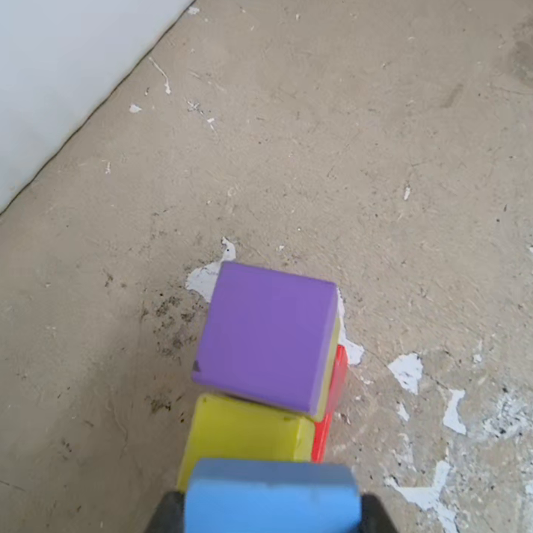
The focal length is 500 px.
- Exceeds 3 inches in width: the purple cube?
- nope
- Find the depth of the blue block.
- 3.3 inches
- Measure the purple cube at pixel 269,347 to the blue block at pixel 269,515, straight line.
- 1.6 inches
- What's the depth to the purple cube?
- 4.7 inches
